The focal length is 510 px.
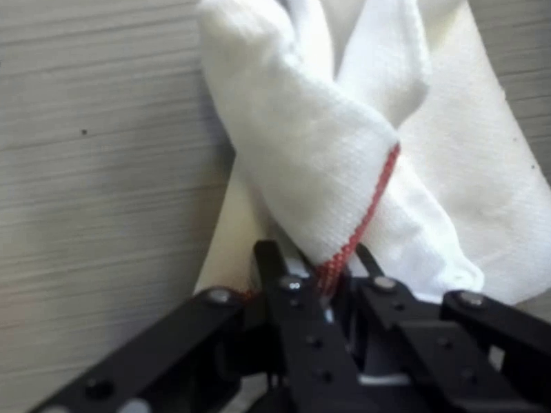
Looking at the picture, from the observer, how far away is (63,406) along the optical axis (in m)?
0.081

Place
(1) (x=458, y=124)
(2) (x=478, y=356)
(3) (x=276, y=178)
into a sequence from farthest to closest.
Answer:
(1) (x=458, y=124) → (3) (x=276, y=178) → (2) (x=478, y=356)

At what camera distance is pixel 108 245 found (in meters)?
0.171

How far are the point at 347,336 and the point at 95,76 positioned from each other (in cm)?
10.6

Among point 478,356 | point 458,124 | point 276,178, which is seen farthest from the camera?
point 458,124

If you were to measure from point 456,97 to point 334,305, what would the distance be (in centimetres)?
7.4

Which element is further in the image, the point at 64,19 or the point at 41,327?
the point at 41,327

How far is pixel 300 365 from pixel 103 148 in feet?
0.336

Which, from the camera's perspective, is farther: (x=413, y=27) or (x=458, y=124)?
(x=458, y=124)

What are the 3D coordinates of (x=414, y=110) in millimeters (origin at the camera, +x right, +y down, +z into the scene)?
(40, -28, 153)

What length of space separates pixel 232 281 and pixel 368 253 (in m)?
0.045

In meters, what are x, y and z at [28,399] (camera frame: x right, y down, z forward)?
(-0.095, 0.075, 0.186)

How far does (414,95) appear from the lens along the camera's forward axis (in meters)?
0.147

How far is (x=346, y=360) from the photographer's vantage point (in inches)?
3.76

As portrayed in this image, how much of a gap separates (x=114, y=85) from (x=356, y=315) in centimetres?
9.9

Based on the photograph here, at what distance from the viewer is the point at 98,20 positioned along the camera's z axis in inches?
5.78

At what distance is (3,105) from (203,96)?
6.3 cm

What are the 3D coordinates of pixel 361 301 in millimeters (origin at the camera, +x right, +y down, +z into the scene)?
(21, 24, 131)

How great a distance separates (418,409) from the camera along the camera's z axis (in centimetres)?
9.4

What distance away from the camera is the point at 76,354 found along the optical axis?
0.602 ft

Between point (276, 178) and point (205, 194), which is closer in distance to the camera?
point (276, 178)

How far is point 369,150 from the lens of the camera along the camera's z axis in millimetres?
138

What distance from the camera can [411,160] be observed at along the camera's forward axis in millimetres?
165
